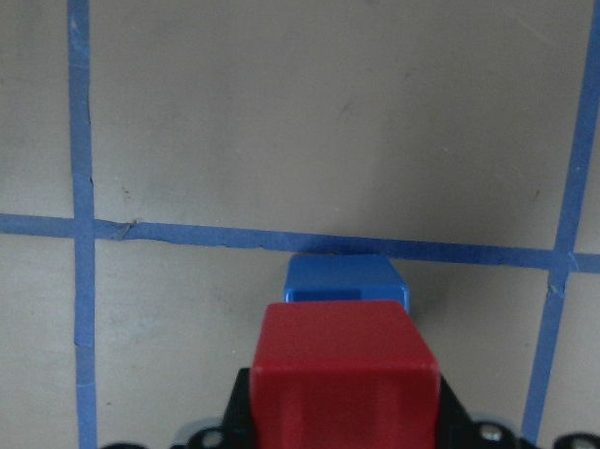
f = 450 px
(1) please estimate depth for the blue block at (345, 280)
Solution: around 18.5 centimetres
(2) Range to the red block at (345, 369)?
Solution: around 11.9 centimetres
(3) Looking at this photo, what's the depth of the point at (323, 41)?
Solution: around 20.7 centimetres
